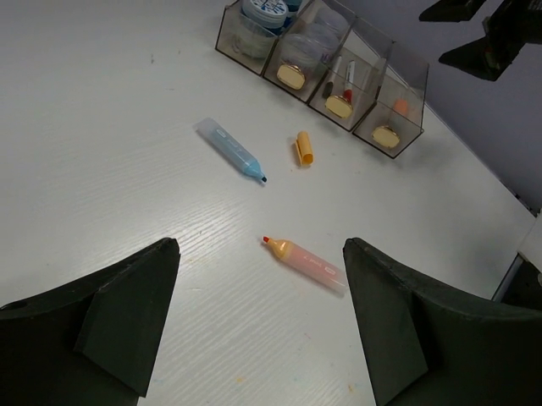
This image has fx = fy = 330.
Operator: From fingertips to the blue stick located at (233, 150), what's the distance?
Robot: About 9.6 in
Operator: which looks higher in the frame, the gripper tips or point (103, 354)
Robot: The gripper tips
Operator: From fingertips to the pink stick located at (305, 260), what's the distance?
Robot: About 7.8 in
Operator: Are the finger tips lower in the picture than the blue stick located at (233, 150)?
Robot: Yes
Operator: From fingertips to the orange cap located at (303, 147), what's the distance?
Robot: About 11.3 in
